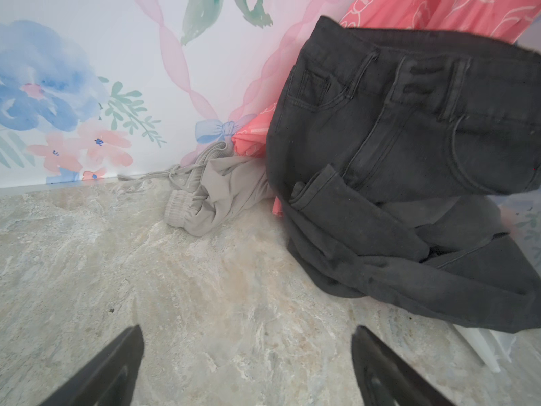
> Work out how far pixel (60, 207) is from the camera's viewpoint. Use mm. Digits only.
327
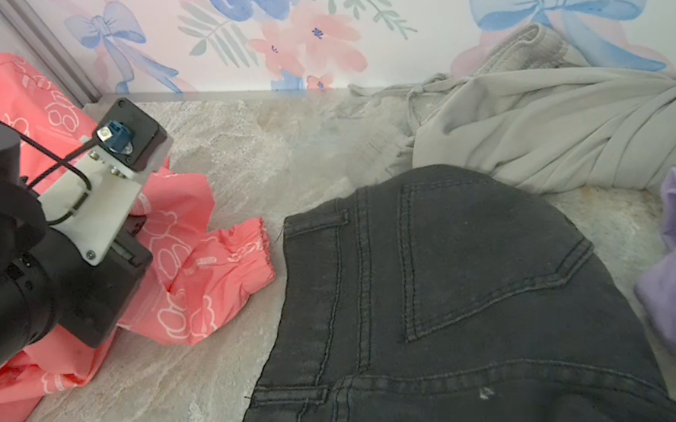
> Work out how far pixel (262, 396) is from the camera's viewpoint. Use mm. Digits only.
370
